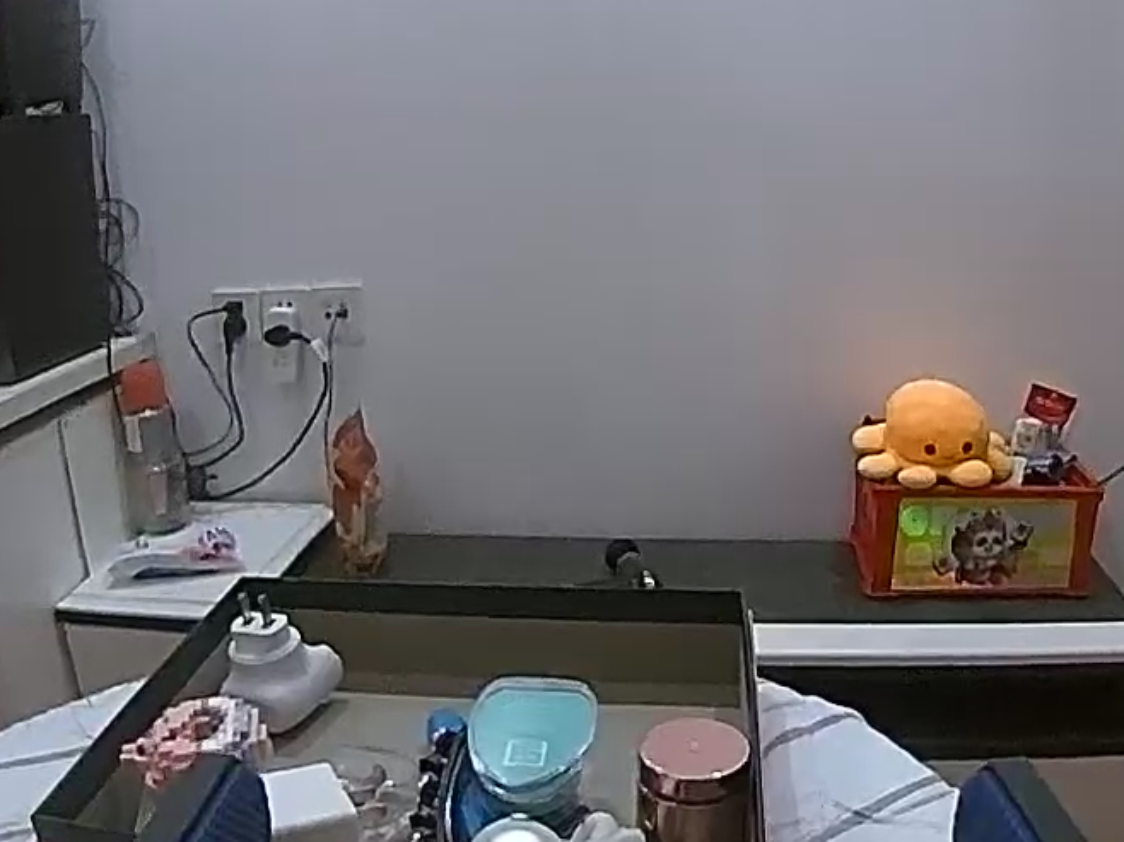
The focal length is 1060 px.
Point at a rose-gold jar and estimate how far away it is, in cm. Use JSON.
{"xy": [696, 759], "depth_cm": 39.7}
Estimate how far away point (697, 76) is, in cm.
137.7
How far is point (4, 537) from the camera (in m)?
1.19
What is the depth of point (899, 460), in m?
1.33
